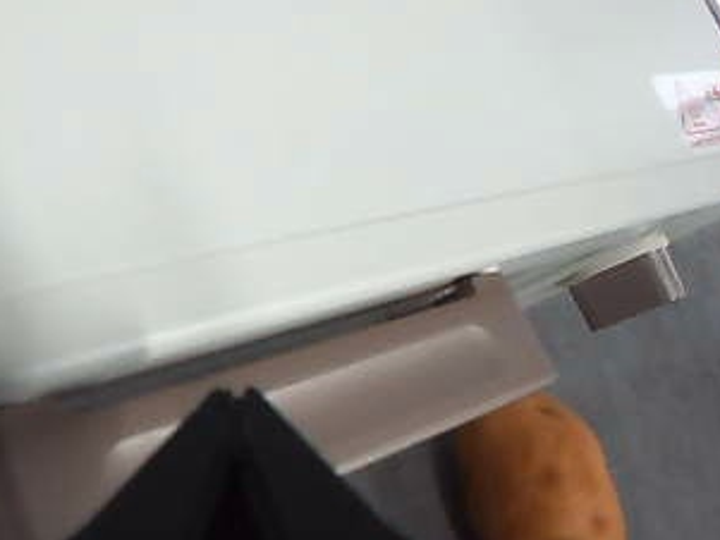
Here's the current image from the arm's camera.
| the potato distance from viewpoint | 45.2 cm |
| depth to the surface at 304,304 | 17.9 cm |
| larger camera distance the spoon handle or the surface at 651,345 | Not found |
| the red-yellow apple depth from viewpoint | Can't see any red-yellow apple |
